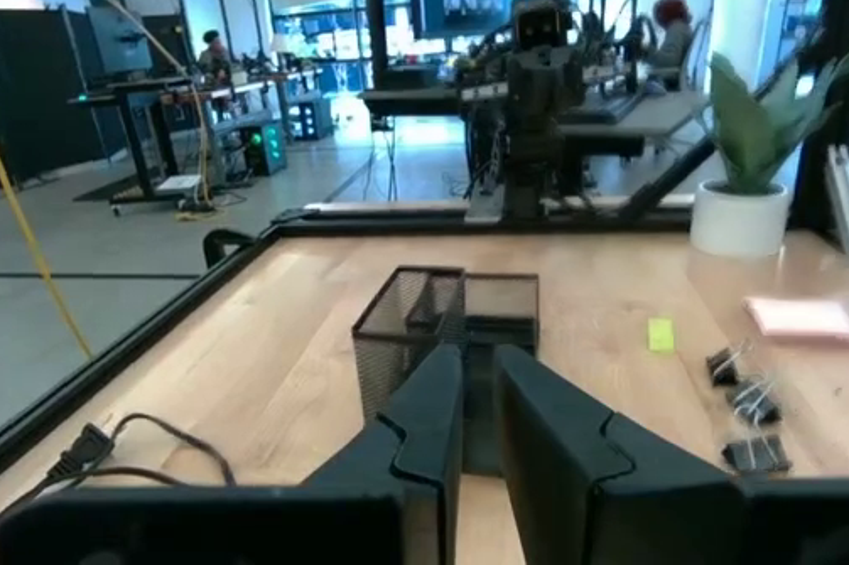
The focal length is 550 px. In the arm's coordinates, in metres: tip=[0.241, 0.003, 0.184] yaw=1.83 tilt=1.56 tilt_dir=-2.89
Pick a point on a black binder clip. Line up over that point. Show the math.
Black binder clip: pixel (757, 456)
Going straight down, the gripper lands: below the picture
Error right in the picture ≈ 0.190 m
Error up in the picture ≈ 0.175 m
Picture right, in the arm's axes = (cos(yaw), sin(yaw)) = (cos(1.83), sin(1.83)) = (-0.256, 0.967)
Picture up, in the arm's axes = (-sin(yaw), cos(yaw)) = (-0.967, -0.256)
Move = error right · picture right + error up · picture up = 0.190 · (-0.256, 0.967) + 0.175 · (-0.967, -0.256) = (-0.218, 0.139) m
New position = tip + move = (0.241, 0.003) + (-0.218, 0.139) = (0.023, 0.142) m
Length of the move = √((-0.218)² + 0.139²) = 0.259 m
Lined up already (within 0.02 m)? 0.259 ≥ 0.02, so no
